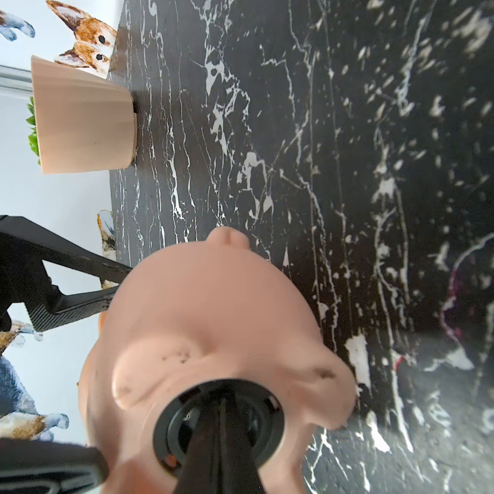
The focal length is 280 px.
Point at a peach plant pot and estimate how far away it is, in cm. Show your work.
Location: (83, 118)
Edge pixels: (35, 116), (133, 108)
Size in pixels = sqrt((133 - 35)^2 + (116 - 108)^2) = 98 px
True size: about 12.0 cm
Distance = focal length * true size / size in pixels = 280 * 12.0 / 98 = 34.3 cm
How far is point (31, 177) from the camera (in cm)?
59.4
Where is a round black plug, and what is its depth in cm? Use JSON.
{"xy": [173, 424], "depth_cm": 8.1}
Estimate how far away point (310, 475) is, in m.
0.146
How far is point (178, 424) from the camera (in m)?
0.081
